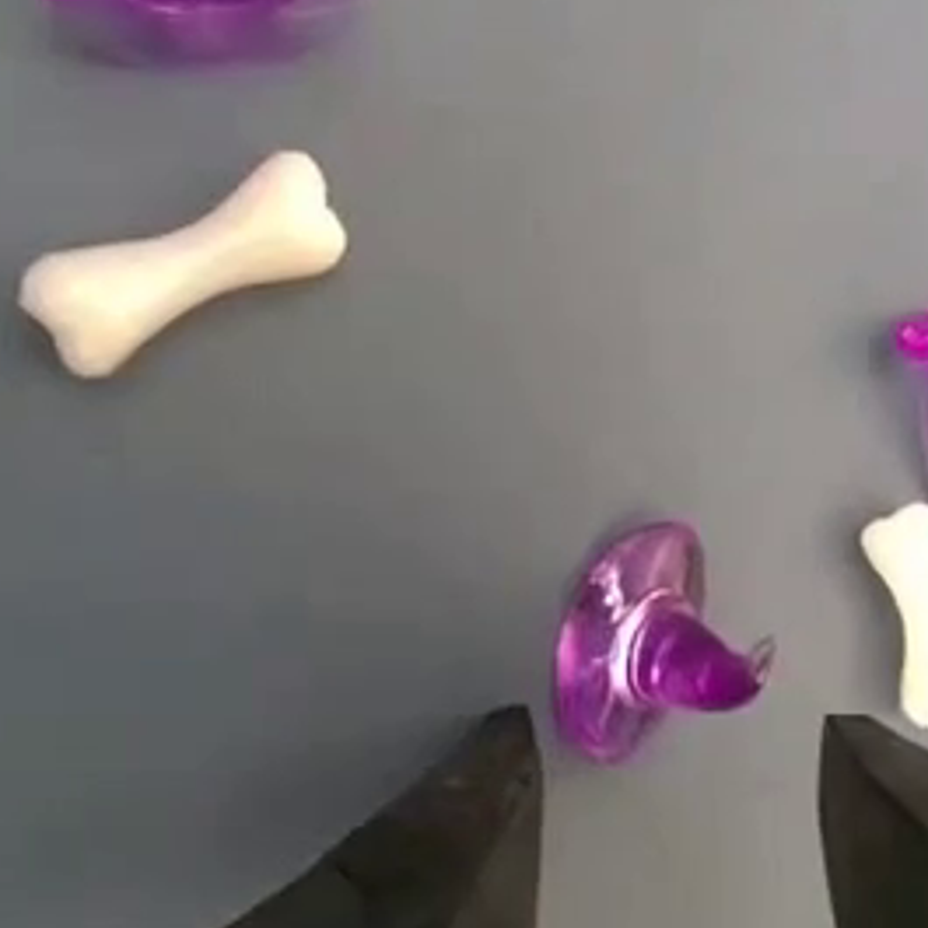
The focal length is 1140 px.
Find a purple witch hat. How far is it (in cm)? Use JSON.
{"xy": [642, 642], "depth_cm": 11.2}
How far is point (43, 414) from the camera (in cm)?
8.8
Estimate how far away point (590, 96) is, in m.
0.10
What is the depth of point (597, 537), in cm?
11.0
